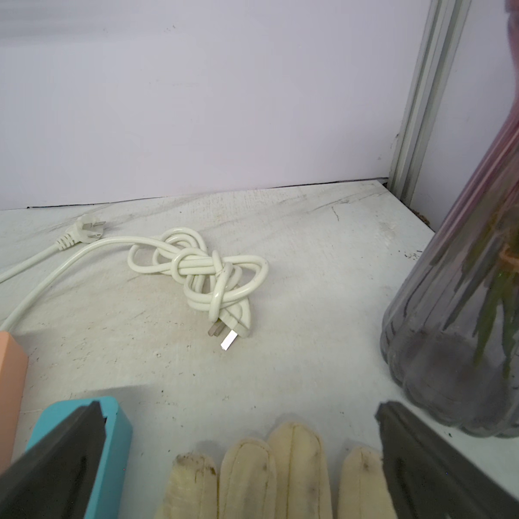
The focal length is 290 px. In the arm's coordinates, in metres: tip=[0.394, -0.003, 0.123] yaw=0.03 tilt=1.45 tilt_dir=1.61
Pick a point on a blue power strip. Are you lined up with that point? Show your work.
Blue power strip: pixel (104, 501)
Where the gripper would land if lowered straight down: below the picture
Gap right in the picture ≈ -0.073 m
Gap up in the picture ≈ 0.007 m
Picture right, in the arm's axes = (cos(yaw), sin(yaw)) = (cos(0.03), sin(0.03)) = (1.000, 0.030)
Picture up, in the arm's axes = (-sin(yaw), cos(yaw)) = (-0.030, 1.000)
Move = gap right × picture right + gap up × picture up = -0.073 × (1.000, 0.030) + 0.007 × (-0.030, 1.000) = (-0.073, 0.005) m
Target = tip + move = (0.394, -0.003) + (-0.073, 0.005) = (0.321, 0.002) m
Length of the move = √((-0.073)² + 0.005²) = 0.073 m
Lined up (within 0.02 m)? 0.073 ≥ 0.02, so no
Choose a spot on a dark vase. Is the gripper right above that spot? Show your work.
Dark vase: pixel (513, 293)
Where the gripper would land if lowered straight down: below the picture
Gap right in the picture ≈ 0.143 m
Gap up in the picture ≈ 0.065 m
Picture right, in the arm's axes = (cos(yaw), sin(yaw)) = (cos(0.03), sin(0.03)) = (1.000, 0.030)
Picture up, in the arm's axes = (-sin(yaw), cos(yaw)) = (-0.030, 1.000)
Move = gap right × picture right + gap up × picture up = 0.143 × (1.000, 0.030) + 0.065 × (-0.030, 1.000) = (0.141, 0.069) m
Target = tip + move = (0.394, -0.003) + (0.141, 0.069) = (0.535, 0.066) m
Length of the move = √(0.141² + 0.069²) = 0.157 m
Lined up (within 0.02 m)? 0.157 ≥ 0.02, so no
